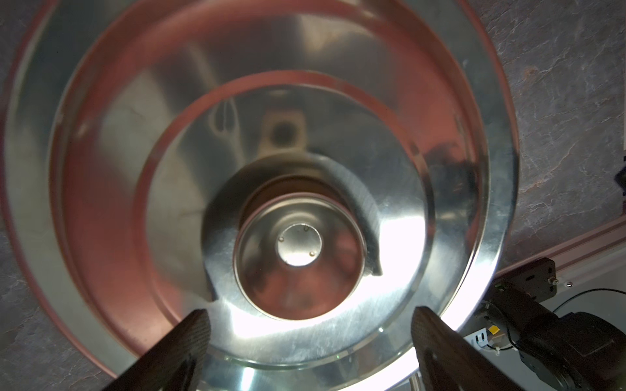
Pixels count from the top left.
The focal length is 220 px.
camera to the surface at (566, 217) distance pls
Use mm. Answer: approximately 349 millimetres
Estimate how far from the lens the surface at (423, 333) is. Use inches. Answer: approximately 3.4 inches
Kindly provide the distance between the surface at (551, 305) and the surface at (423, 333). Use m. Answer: approximately 0.493 metres
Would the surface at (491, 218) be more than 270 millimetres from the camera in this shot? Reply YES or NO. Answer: NO
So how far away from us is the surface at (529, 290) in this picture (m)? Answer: approximately 0.362 metres
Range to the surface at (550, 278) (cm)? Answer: approximately 36.0 centimetres
